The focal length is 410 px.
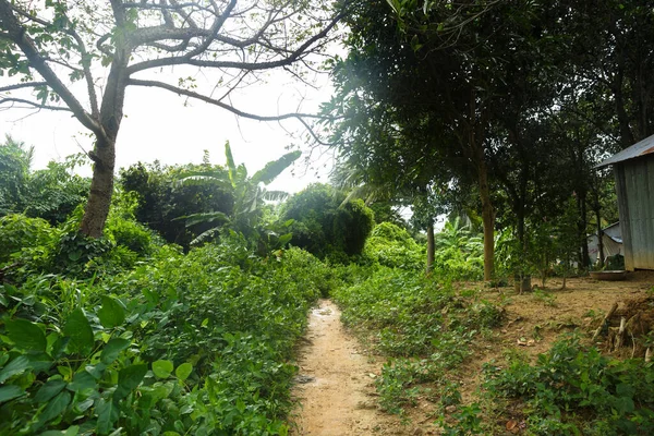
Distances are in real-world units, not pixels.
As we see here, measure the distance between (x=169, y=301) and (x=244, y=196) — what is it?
35.8 feet

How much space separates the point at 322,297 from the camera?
13.4 metres

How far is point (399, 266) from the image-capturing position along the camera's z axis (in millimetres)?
21281

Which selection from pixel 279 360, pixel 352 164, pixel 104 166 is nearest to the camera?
pixel 279 360

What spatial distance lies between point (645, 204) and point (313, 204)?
1694 centimetres

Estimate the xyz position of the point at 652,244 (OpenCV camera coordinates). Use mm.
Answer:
(5131, 421, 6527)

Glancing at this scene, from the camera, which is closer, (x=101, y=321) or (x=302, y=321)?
(x=101, y=321)

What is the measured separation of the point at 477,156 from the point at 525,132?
247 centimetres

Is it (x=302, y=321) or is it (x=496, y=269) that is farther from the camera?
(x=496, y=269)

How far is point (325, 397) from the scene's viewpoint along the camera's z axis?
14.9ft

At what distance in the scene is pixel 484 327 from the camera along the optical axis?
591 centimetres

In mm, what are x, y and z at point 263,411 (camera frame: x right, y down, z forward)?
(-549, 1665, 3562)

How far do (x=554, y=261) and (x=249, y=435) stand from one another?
774 cm

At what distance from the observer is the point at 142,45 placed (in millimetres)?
8281

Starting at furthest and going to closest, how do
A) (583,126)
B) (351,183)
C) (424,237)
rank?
(424,237), (351,183), (583,126)

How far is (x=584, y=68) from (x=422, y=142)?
642cm

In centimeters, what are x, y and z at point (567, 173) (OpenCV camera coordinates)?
(690, -127, 1188)

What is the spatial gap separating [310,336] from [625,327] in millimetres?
4788

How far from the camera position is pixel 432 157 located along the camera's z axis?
10039mm

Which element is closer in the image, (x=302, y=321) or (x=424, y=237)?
(x=302, y=321)

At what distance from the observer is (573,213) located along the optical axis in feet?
25.7

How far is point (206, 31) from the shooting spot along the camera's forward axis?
747 cm

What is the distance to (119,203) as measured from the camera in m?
15.9
